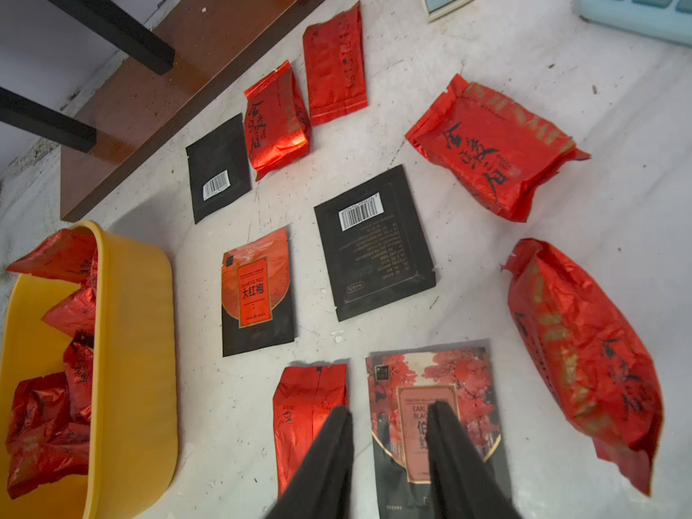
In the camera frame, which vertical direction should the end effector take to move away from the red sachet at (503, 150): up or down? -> down
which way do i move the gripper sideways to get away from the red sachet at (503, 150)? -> left
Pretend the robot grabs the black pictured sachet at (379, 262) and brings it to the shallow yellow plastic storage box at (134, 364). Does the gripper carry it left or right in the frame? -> left
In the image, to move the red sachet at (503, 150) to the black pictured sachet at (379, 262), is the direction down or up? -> down
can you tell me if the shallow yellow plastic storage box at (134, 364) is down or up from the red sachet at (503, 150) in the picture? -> down
